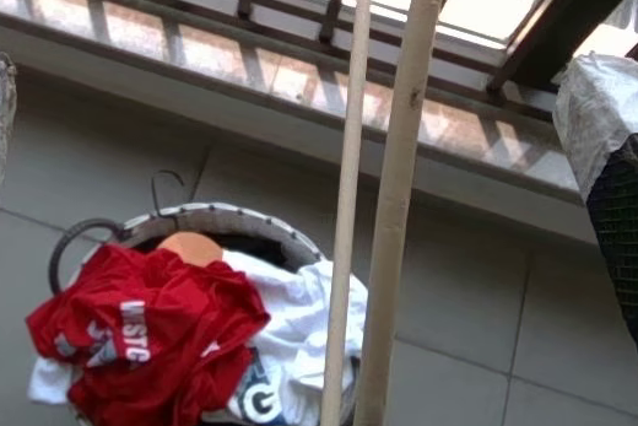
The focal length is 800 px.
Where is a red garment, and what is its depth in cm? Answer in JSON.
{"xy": [153, 319], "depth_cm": 90.7}
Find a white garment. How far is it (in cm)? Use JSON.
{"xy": [274, 403], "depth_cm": 95.0}
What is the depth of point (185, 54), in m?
1.224
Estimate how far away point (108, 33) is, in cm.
123.7
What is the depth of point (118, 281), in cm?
97.5
